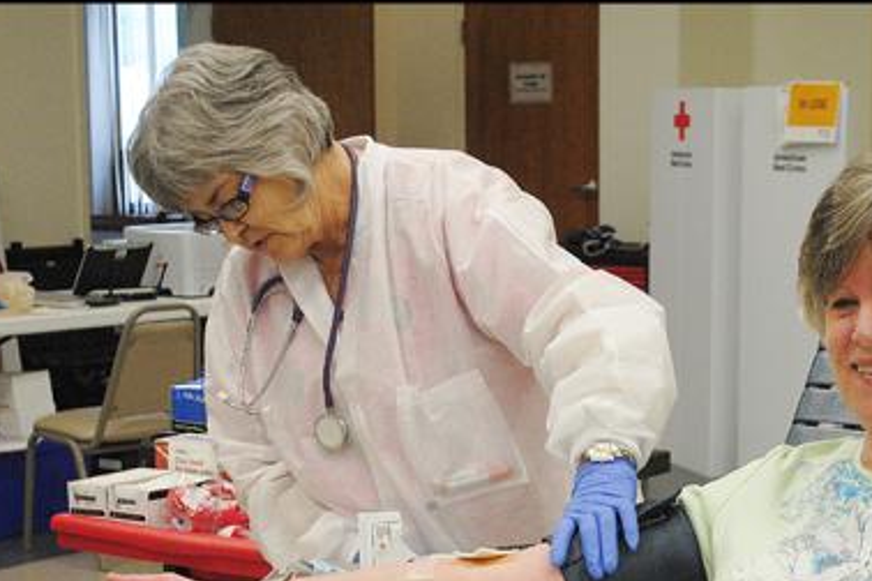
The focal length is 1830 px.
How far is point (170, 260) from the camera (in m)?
5.152
